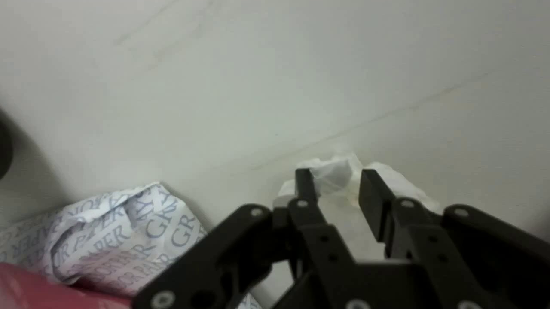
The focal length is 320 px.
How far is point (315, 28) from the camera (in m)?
0.158
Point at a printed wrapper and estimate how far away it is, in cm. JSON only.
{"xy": [129, 236], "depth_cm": 19.6}
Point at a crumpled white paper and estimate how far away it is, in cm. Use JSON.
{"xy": [399, 182], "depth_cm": 17.5}
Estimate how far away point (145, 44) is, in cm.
17.0
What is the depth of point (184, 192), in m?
0.233
